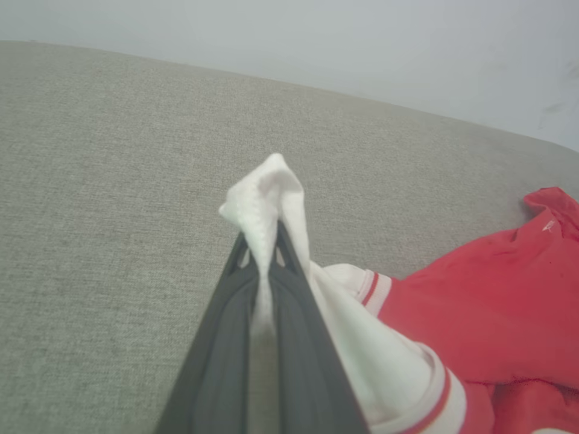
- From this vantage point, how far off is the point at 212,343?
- 0.06 m
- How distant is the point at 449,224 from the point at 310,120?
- 0.18 m
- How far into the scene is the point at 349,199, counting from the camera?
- 0.25 m
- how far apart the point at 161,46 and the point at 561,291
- 0.64 m
